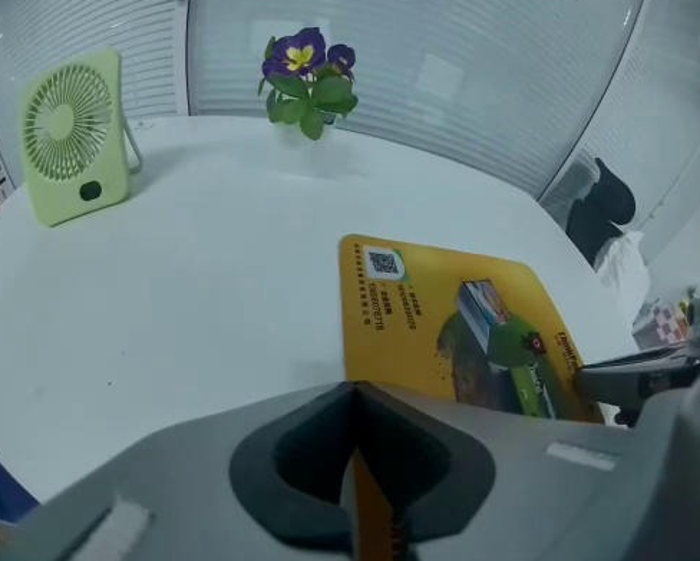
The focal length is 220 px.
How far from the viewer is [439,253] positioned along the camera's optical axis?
0.20m

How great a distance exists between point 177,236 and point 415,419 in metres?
0.20

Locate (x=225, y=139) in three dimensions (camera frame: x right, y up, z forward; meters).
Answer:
(-0.192, 0.213, 0.272)

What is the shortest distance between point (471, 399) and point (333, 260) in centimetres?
13.4

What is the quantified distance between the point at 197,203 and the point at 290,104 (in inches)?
4.79

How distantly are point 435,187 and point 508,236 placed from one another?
0.425 feet

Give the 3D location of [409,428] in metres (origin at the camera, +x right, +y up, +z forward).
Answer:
(0.021, -0.054, 0.068)

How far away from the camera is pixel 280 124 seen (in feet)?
0.54

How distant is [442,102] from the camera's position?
0.38m

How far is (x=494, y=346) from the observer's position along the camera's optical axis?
0.14 metres

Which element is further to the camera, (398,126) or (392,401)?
(398,126)

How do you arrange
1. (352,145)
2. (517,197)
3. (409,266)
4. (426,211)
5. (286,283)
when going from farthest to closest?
1. (517,197)
2. (352,145)
3. (426,211)
4. (409,266)
5. (286,283)

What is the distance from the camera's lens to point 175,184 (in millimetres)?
185

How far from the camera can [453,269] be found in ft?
0.61

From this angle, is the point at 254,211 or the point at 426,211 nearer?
the point at 254,211

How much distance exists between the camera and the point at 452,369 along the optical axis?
0.12 meters

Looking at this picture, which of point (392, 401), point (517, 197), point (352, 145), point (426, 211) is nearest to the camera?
point (392, 401)

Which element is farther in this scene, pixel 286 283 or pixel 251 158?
pixel 251 158

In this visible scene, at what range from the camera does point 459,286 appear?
17.3 cm

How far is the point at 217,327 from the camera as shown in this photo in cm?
11.2

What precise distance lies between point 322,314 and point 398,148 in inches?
15.56

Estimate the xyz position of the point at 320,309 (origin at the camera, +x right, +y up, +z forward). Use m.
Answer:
(-0.018, -0.018, 0.134)

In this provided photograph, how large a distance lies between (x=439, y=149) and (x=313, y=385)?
22.47 inches
